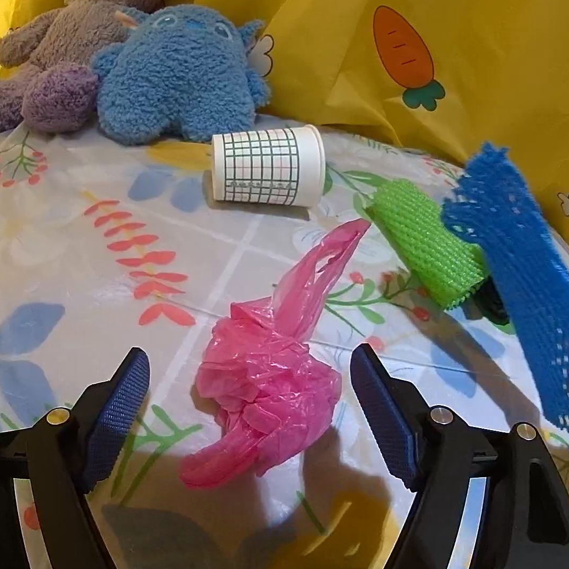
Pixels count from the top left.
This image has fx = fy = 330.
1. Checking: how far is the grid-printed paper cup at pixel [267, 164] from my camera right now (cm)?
21.6 cm
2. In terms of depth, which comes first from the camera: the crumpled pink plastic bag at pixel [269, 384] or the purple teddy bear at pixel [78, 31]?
the crumpled pink plastic bag
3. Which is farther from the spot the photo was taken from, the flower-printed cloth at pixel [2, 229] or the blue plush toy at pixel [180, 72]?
the blue plush toy
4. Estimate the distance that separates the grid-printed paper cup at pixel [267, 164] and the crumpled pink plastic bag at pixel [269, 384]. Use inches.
6.2 in
